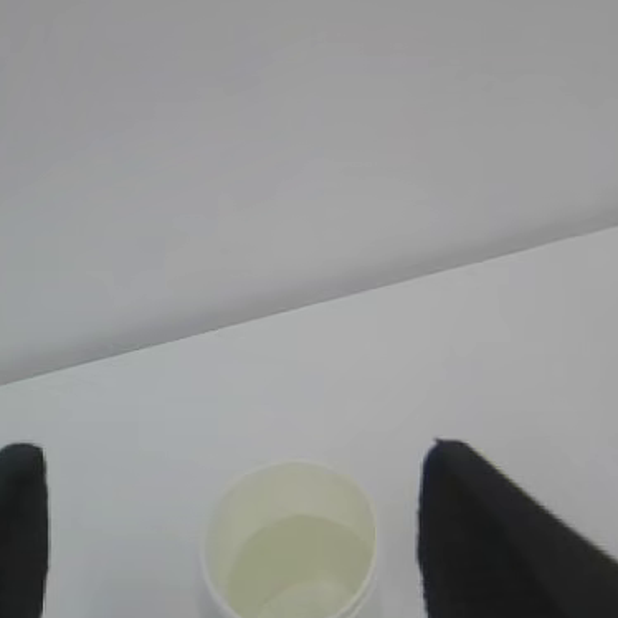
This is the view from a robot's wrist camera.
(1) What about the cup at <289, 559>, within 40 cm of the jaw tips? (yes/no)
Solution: yes
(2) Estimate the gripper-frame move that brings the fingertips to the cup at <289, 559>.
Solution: 2.6 cm to the right / 15.4 cm down / 18.1 cm forward
